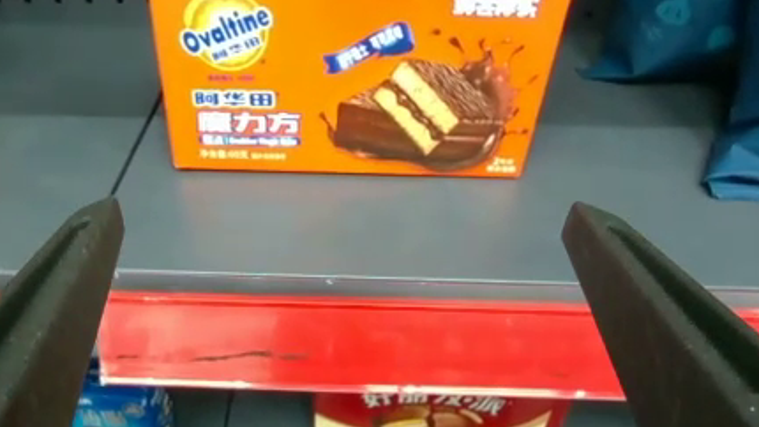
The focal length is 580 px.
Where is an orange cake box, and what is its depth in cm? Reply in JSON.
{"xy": [357, 52], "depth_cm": 26.9}
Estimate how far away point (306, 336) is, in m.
0.238
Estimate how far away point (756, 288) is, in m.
0.233
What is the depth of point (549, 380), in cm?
24.5
